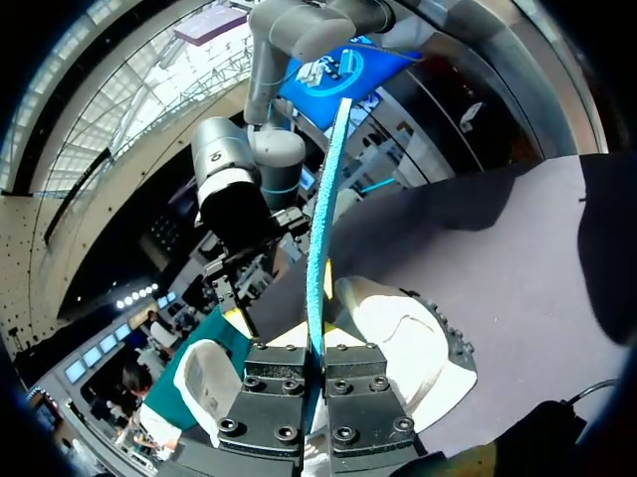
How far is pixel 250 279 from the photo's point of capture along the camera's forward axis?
7.958ft

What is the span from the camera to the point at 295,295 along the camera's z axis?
602mm

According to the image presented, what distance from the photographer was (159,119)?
10.901 feet

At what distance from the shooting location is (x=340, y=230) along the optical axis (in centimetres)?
79.6

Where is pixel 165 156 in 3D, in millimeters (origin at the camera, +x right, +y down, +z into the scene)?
(-3785, -2186, 3951)

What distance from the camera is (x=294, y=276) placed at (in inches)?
31.11

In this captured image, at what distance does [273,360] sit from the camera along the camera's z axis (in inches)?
2.91

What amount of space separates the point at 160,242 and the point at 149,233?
44.4cm

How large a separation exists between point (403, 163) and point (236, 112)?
4906mm

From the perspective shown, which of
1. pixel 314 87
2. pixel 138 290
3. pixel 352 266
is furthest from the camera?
pixel 138 290

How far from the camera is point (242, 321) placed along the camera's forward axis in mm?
194

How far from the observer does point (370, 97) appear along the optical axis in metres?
2.621

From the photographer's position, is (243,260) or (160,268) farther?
(160,268)

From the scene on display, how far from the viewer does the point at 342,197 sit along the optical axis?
177.1 centimetres

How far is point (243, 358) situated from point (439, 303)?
1.562ft

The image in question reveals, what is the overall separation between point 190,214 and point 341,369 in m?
5.852

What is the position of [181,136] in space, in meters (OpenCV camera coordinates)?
(-3.380, -2.680, 3.976)

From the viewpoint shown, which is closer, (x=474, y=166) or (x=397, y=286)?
(x=397, y=286)

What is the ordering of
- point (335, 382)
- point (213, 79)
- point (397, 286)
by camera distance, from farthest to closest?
point (213, 79) → point (397, 286) → point (335, 382)

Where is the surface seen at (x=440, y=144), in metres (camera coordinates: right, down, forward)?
(1.089, -0.873, 1.474)

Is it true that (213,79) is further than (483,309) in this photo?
Yes

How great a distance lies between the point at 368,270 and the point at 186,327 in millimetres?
5841

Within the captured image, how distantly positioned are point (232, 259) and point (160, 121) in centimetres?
563.9
